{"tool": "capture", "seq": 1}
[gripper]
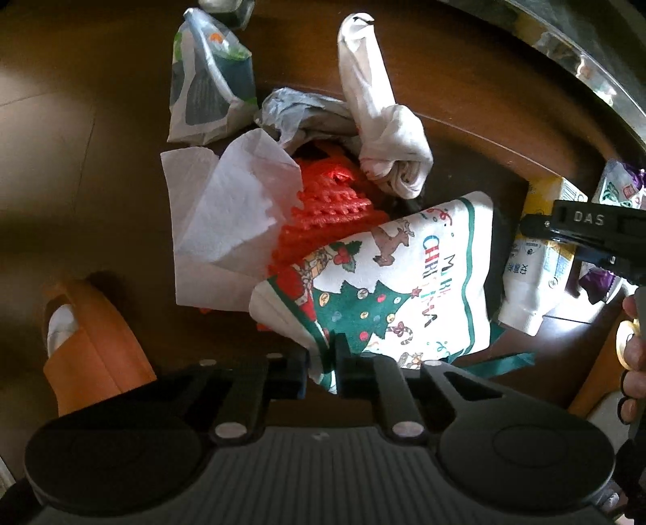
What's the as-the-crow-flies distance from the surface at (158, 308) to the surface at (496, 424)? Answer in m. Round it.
0.26
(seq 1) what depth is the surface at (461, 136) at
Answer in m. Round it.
0.23
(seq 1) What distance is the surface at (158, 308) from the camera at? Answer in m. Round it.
0.24
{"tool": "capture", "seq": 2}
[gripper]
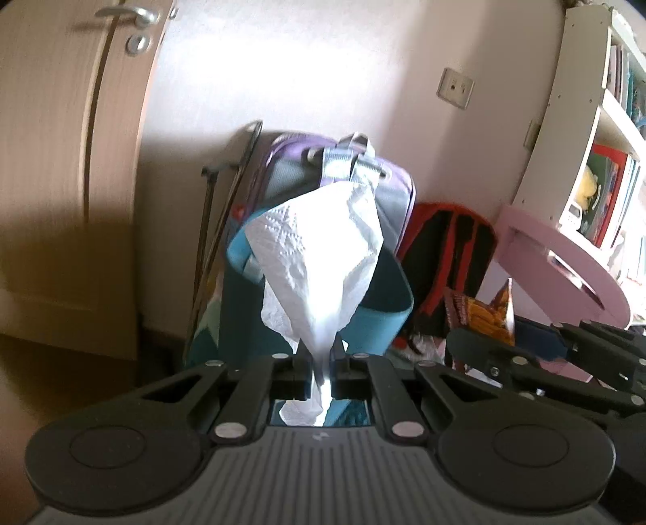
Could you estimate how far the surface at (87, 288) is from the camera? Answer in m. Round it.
0.68
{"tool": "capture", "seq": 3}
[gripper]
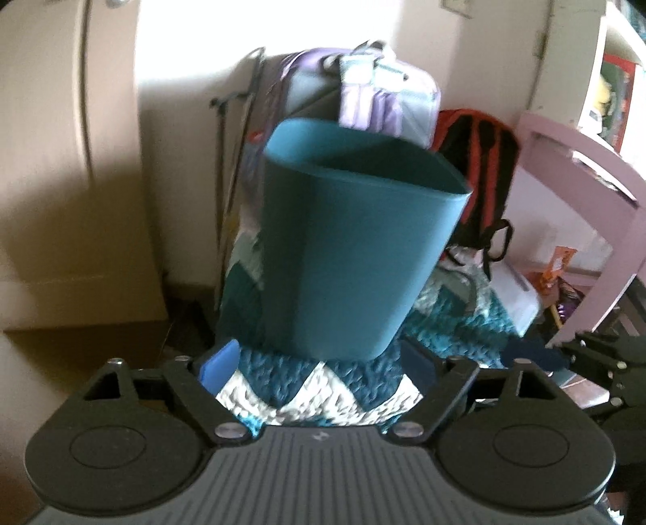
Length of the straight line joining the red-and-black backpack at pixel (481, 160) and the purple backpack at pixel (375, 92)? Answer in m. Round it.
0.36
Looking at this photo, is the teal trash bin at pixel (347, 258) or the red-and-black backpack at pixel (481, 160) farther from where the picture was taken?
red-and-black backpack
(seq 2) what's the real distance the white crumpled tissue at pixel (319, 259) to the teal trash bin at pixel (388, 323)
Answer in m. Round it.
0.21
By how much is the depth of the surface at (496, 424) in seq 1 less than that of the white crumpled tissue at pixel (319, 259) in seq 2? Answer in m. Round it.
0.07
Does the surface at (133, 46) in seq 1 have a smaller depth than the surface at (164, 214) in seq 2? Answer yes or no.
Yes.
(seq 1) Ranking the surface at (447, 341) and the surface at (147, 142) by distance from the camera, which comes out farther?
surface at (147, 142)
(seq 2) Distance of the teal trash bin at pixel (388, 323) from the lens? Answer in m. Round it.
0.31
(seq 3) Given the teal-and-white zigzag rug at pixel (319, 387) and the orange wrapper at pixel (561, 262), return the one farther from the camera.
orange wrapper
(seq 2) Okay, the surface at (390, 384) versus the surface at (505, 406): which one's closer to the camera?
surface at (505, 406)
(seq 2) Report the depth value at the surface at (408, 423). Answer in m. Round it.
0.06
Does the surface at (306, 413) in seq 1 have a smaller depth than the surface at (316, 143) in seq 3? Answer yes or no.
Yes.
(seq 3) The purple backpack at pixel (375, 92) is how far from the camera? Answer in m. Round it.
0.43
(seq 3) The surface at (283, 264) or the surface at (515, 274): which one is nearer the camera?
surface at (283, 264)
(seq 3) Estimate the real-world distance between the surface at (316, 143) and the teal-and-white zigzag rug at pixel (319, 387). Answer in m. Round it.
0.36
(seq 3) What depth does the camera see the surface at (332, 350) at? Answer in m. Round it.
0.42
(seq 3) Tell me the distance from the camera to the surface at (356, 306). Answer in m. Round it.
0.35
